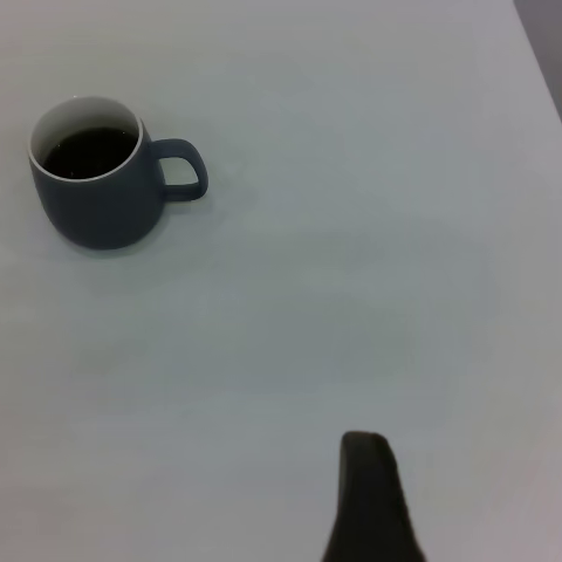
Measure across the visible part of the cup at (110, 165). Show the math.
Physical size ≈ 11.4 cm
Opposite edges: (65, 101), (153, 227)
Size in pixels = √((153 − 65)² + (227 − 101)²) = 154 px
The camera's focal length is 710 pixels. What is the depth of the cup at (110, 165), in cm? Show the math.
Distance from the camera = focal length × physical size / size in pixels = 710 × 11.4 / 154 = 52.6 cm
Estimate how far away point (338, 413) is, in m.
0.495
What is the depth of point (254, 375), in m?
0.508
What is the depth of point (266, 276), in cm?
54.7
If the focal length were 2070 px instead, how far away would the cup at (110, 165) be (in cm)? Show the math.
Distance from the camera = focal length × physical size / size in pixels = 2070 × 11.4 / 154 = 153.2 cm
